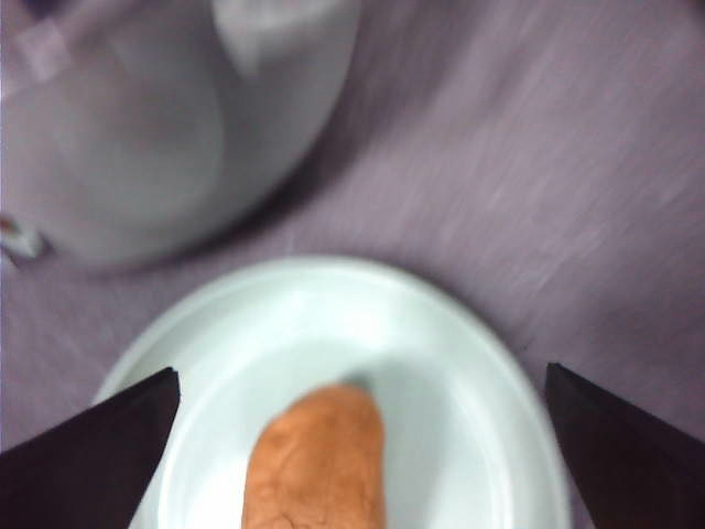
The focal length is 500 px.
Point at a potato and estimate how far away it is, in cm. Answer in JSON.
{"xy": [314, 473], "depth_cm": 17.5}
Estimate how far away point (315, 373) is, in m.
0.236
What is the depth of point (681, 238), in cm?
24.7
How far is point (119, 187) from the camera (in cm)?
17.1
